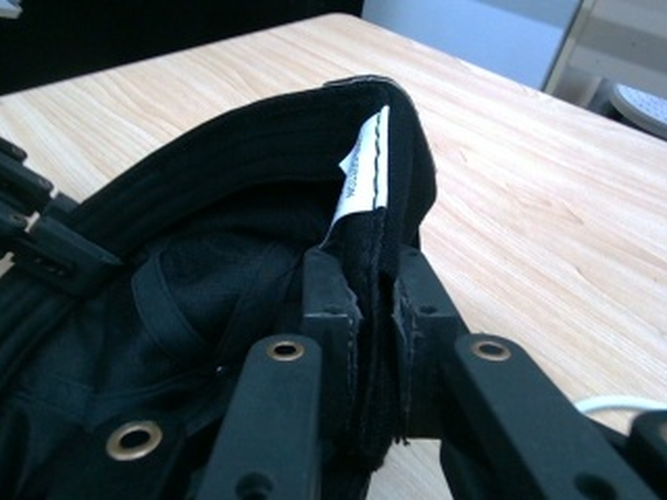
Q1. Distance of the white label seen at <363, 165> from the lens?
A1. Around 0.110 meters.

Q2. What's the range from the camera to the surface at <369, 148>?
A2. I'd say 0.116 meters.

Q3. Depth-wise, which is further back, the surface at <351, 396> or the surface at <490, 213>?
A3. That would be the surface at <490, 213>.

